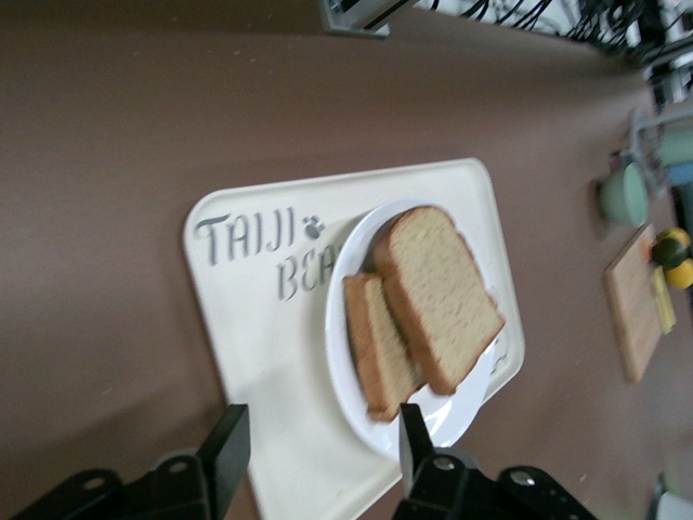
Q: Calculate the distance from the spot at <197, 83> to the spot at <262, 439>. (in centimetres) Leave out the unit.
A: 24.8
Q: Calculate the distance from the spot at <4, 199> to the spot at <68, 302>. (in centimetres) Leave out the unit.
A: 6.0
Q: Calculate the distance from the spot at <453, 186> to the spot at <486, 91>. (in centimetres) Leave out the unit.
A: 17.7
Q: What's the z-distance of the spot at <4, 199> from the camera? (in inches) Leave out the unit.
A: 8.3
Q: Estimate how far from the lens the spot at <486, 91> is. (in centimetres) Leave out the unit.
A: 55.1
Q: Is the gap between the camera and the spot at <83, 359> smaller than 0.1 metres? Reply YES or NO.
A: NO
